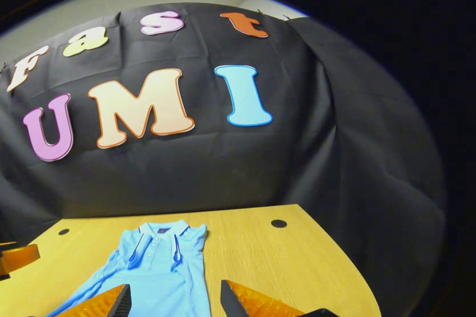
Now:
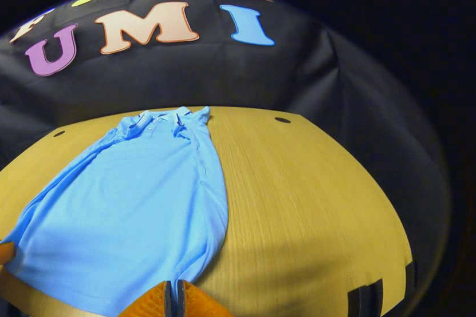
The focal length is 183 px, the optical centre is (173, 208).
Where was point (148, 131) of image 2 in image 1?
[147, 260]
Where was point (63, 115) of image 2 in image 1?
[67, 210]
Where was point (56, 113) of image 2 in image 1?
[60, 206]
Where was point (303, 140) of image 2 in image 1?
[298, 253]
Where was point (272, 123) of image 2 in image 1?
[269, 232]
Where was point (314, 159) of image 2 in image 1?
[304, 281]
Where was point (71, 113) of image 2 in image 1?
[75, 209]
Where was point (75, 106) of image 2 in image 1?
[79, 202]
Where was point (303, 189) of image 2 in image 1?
out of view
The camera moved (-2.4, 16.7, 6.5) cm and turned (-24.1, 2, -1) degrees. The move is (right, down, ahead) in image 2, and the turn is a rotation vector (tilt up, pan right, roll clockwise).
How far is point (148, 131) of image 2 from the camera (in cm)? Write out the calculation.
In image 1: (147, 260)
Lens distortion: too large to triangulate
Estimated depth ≈ 42.4 cm
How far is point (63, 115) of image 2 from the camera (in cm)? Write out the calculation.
In image 1: (67, 210)
Lens distortion: too large to triangulate
Estimated depth ≈ 61.1 cm
